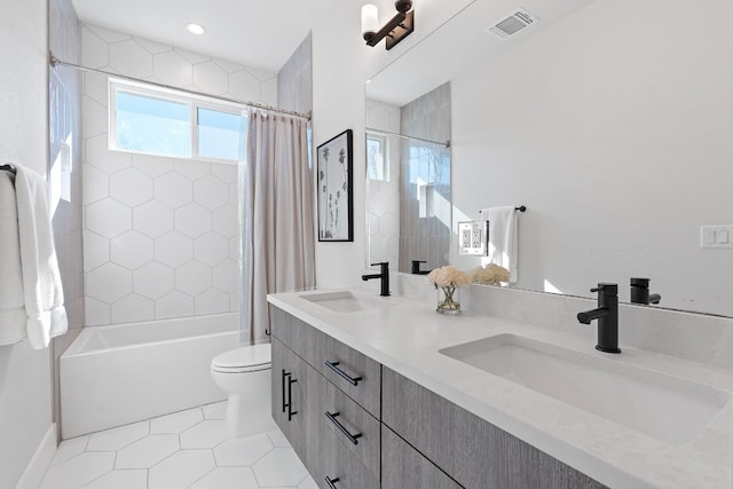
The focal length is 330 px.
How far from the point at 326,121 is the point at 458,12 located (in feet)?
3.94

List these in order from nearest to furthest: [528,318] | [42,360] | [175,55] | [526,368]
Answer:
1. [526,368]
2. [528,318]
3. [42,360]
4. [175,55]

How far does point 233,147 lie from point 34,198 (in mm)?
2036

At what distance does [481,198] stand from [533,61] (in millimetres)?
472

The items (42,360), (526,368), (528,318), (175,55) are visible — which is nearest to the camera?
(526,368)

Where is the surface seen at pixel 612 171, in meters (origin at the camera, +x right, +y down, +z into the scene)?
(0.65, -0.19, 0.88)

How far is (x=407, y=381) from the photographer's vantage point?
0.78 meters

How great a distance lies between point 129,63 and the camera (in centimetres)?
260

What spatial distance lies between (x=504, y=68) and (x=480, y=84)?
0.34 ft

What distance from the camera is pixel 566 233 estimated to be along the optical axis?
99cm

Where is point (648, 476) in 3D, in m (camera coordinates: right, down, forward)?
(0.33, 0.27, 0.39)

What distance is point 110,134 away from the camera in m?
2.56

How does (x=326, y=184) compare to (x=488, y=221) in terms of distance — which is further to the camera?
(x=326, y=184)

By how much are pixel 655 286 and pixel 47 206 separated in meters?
2.09

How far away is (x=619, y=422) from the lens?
708 millimetres

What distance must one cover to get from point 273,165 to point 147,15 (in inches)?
53.8

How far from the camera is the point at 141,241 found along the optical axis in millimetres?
2676

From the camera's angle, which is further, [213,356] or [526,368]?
[213,356]

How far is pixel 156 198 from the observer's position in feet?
8.98

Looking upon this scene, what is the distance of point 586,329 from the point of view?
0.94 metres

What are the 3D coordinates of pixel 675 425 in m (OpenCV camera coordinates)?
(0.59, 0.34, 0.63)

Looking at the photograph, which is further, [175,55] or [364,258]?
[175,55]

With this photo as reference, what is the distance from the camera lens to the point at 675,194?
0.77 meters
